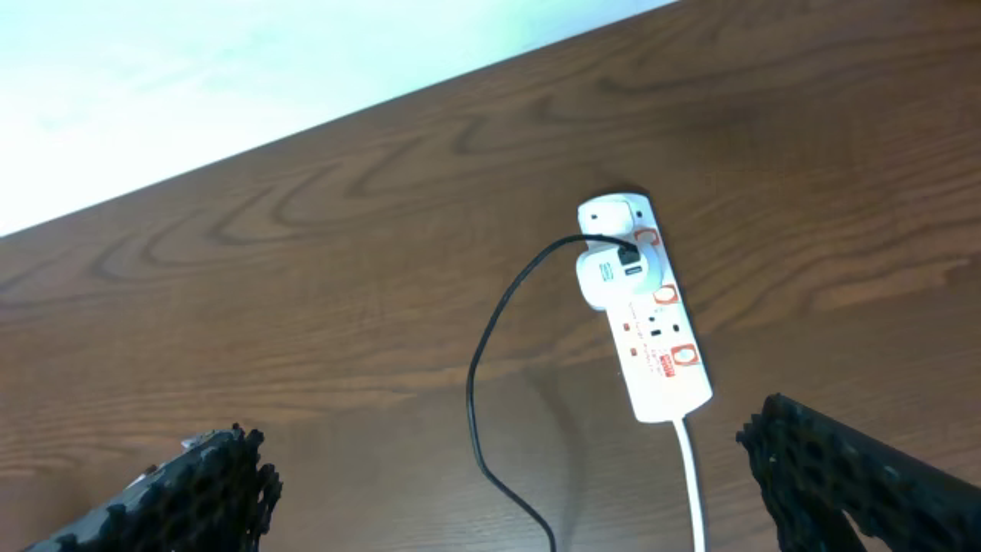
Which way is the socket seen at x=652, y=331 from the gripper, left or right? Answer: right
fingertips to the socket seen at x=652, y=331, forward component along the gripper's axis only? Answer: 30.0 centimeters
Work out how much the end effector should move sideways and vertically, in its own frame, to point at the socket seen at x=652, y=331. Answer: 14.2 centimeters right / 15.3 centimeters down
